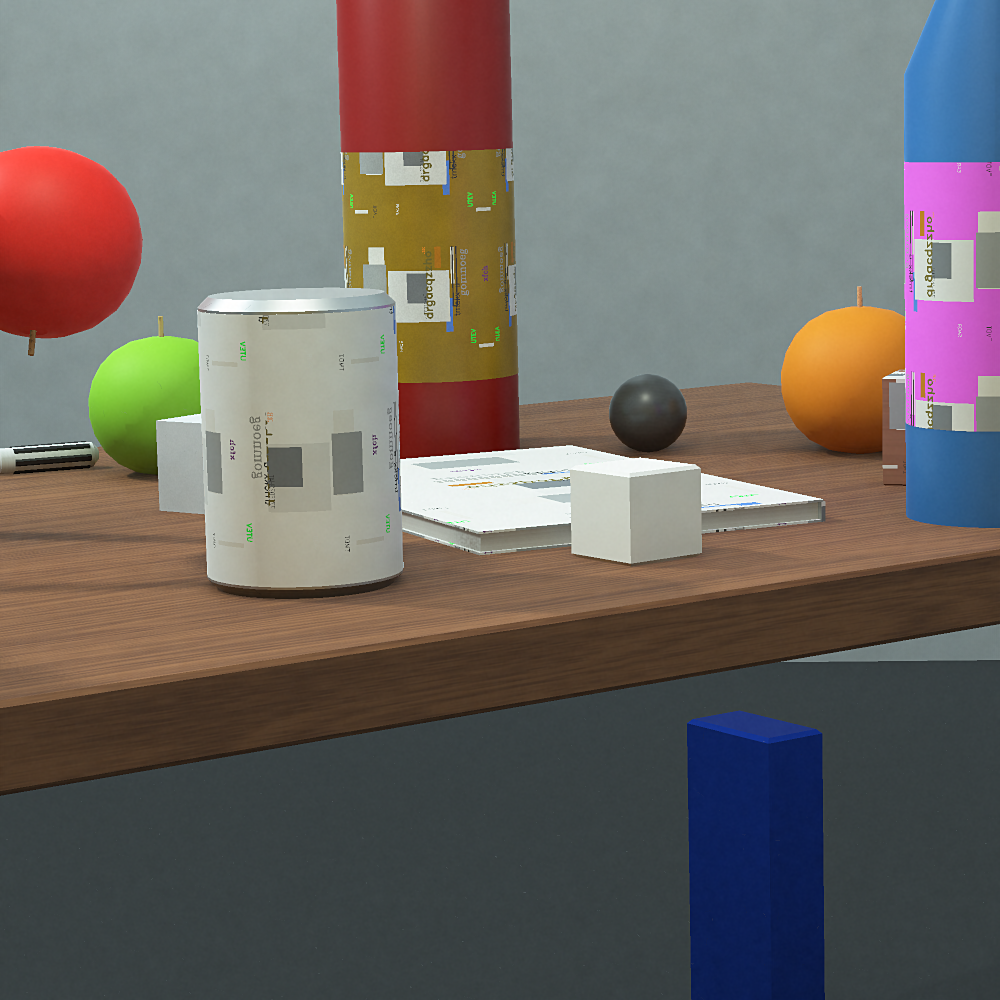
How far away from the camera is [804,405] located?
1440 mm

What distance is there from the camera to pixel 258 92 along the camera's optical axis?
4.613 meters

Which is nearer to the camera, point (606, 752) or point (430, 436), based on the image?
point (430, 436)

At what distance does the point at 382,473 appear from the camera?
3.552ft

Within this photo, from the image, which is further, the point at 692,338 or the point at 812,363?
the point at 692,338

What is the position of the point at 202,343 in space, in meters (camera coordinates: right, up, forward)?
(-0.110, 0.058, 1.082)

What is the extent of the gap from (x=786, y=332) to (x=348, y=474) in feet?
11.746

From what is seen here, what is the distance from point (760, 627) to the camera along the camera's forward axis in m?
1.080

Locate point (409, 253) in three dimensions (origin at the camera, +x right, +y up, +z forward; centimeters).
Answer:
(-4.5, 12.3, 145.8)

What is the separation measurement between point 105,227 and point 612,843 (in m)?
2.492

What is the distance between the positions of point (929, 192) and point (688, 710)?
3161mm

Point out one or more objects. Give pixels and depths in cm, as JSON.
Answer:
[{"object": "ball", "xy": [648, 413], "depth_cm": 146.7}, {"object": "cube", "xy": [636, 511], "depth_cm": 112.8}]

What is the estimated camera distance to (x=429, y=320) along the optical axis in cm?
146.2

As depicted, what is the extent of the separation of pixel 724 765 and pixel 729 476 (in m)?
1.300

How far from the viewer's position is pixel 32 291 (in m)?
1.150

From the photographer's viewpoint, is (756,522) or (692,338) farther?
(692,338)

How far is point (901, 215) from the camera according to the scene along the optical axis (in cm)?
456.8

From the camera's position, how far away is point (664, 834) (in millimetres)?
3612
